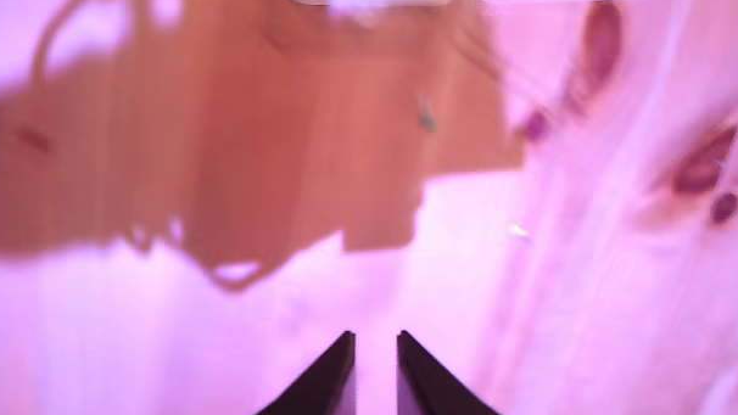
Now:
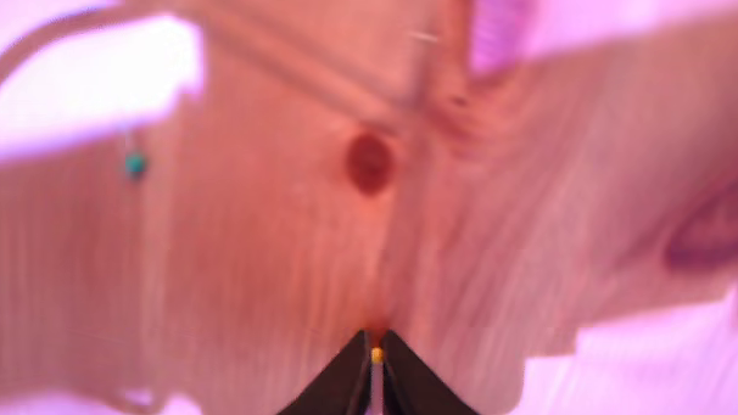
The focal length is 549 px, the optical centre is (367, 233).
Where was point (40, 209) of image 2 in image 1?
[378, 142]
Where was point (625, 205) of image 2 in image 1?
[654, 155]
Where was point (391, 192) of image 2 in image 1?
[543, 142]
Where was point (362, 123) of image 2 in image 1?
[534, 105]
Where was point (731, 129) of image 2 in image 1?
[707, 118]
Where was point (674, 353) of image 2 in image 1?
[674, 242]
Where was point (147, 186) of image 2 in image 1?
[430, 133]
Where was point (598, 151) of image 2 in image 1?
[644, 126]
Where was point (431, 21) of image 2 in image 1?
[573, 56]
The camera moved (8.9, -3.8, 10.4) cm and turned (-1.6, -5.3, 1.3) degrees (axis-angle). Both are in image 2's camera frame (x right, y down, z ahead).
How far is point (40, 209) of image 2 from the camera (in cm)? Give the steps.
Same point in image 1: (378, 142)
Lens distortion: small
With the camera's turn undone = (378, 142) rotated by (1.6, 5.3, -1.3) degrees = (427, 125)
Parallax in x = 427 - 40 = 387 px
Pixels from centre = 427 - 367 = 60 px
Depth = (focal length * move right - pixels from centre * move ahead) / parallax = (549 * 8.9 - 60 * 10.4) / 387 = (4886.1 - 624) / 387 = 4262.1 / 387 = 11.0 cm
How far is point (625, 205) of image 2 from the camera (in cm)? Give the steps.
Same point in image 1: (654, 155)
Lens distortion: small
With the camera's turn undone = (654, 155) rotated by (1.6, 5.3, -1.3) degrees = (722, 127)
Parallax in x = 722 - 625 = 97 px
Pixels from centre = 722 - 367 = 355 px
Depth = (focal length * move right - pixels from centre * move ahead) / parallax = (549 * 8.9 - 355 * 10.4) / 97 = (4886.1 - 3692) / 97 = 1194.1 / 97 = 12.3 cm
